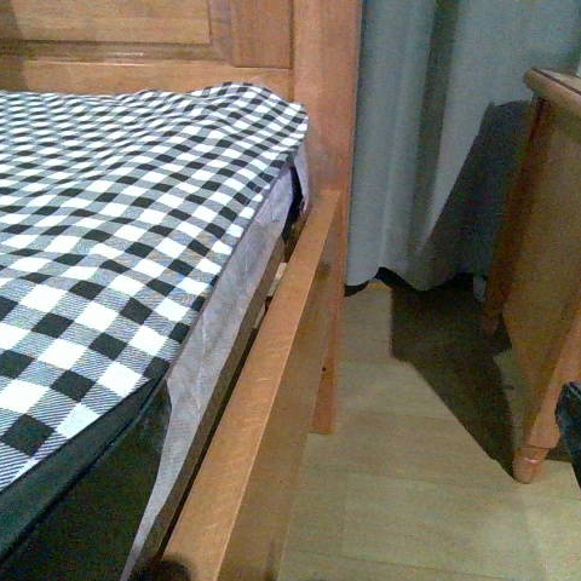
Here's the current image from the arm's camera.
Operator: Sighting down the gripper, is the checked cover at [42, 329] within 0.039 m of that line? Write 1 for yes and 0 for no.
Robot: 0
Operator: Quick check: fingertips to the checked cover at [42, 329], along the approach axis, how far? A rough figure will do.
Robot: about 4 cm
